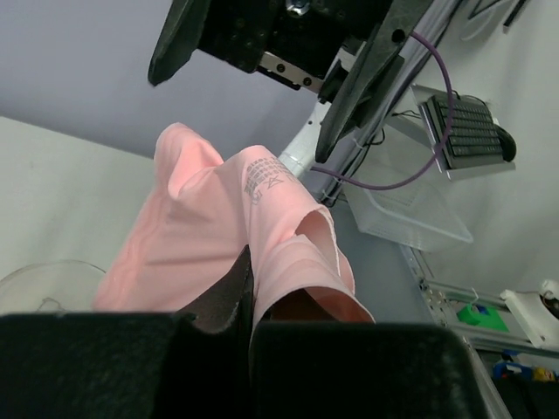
camera to the spot at column 100, row 69 distance pls
Tell me briefly.
=> Roughly 682 millimeters.
Say the depth of the spot at column 410, row 308. Tell me briefly.
=> The camera is 756 millimeters from the spot at column 410, row 308.
Looking at this photo, is the spot at column 75, row 226 or the spot at column 86, row 300 farther from where the picture was taken? Tell me briefly.
=> It's the spot at column 75, row 226.
